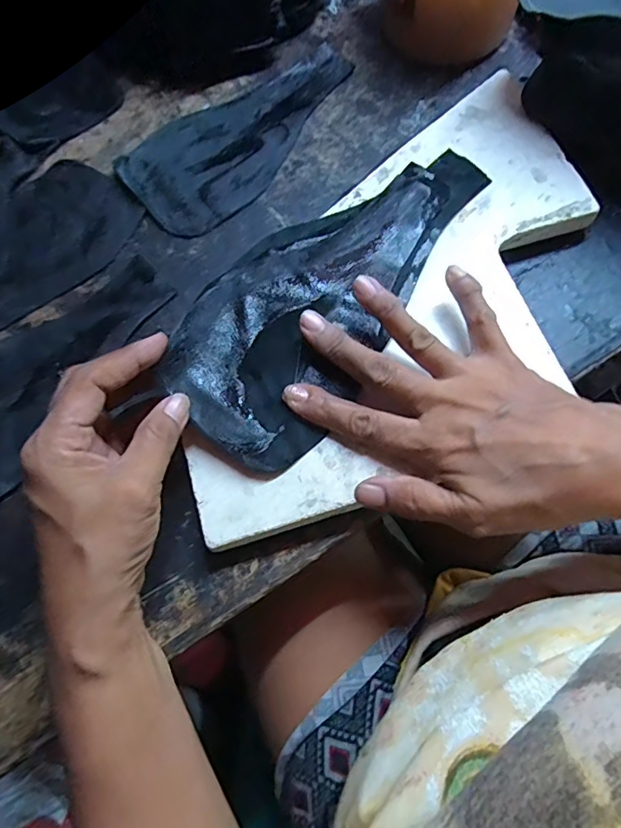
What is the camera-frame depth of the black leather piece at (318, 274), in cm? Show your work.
Edges: (452, 152), (210, 442)
Real span across the view ≈ 23.1 cm
Span in pixels = √((452 - 210)² + (442 - 152)²) = 378 px
Focal length ≈ 500 px
Distance = focal length × real span / span in pixels = 500 × 23.1 / 378 = 30.6 cm
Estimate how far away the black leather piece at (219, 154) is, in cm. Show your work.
Edges: (145, 207), (351, 63)
Real span across the view ≈ 19.8 cm
Span in pixels = √((351 - 145)² + (207 - 63)²) = 251 px
Distance = focal length × real span / span in pixels = 500 × 19.8 / 251 = 39.4 cm
